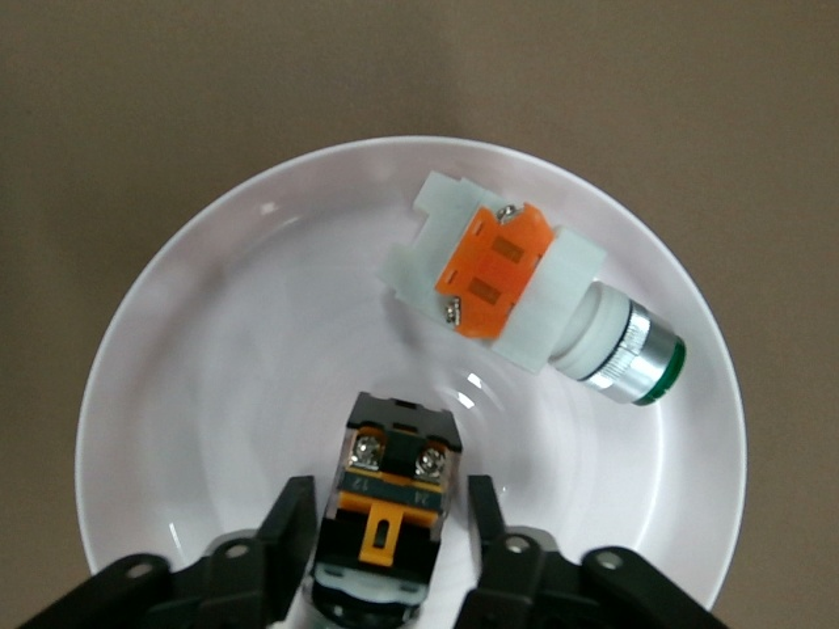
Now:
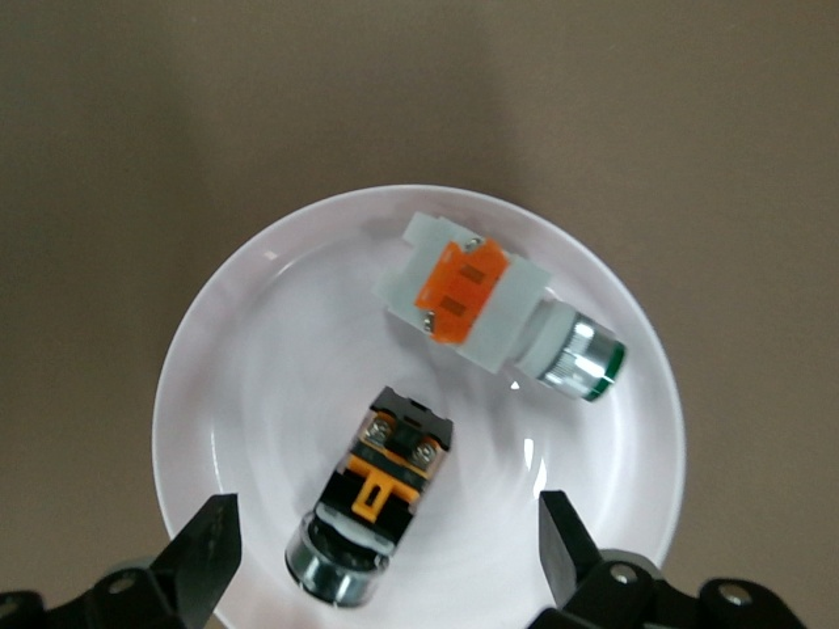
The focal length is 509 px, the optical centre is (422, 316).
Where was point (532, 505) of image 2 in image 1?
[561, 527]
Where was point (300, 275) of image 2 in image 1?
[273, 254]
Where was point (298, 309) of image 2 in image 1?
[269, 298]
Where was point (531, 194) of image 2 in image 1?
[560, 155]
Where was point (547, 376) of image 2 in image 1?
[593, 378]
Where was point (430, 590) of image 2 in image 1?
out of view
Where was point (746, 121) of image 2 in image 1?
[803, 74]
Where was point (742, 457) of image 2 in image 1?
[790, 460]
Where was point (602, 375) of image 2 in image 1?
[659, 377]
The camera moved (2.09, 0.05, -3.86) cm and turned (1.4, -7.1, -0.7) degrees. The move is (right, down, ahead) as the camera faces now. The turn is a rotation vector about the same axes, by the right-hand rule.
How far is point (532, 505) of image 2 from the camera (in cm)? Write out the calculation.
Match in image 1: (561, 527)
Lens distortion: small
Without the rotation = (561, 527) rotated by (-1.4, 7.1, 0.7) degrees = (631, 553)
Disparity in x = 631 - 532 = 99 px
Pixels from centre = 631 - 422 = 209 px
Depth = (focal length * move right - pixels from centre * move ahead) / disparity = (509 * 2.09 - 209 * (-3.86)) / 99 = (1063.81 - (-806.74)) / 99 = 1870.55 / 99 = 18.9 cm
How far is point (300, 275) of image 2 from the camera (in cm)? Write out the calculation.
Match in image 1: (273, 254)
Lens distortion: small
Without the rotation = (273, 254) rotated by (-1.4, 7.1, 0.7) degrees = (340, 267)
Disparity in x = 340 - 300 = 40 px
Pixels from centre = 340 - 422 = -82 px
Depth = (focal length * move right - pixels from centre * move ahead) / disparity = (509 * 2.09 - (-82) * (-3.86)) / 40 = (1063.81 - 316.52) / 40 = 747.29 / 40 = 18.7 cm
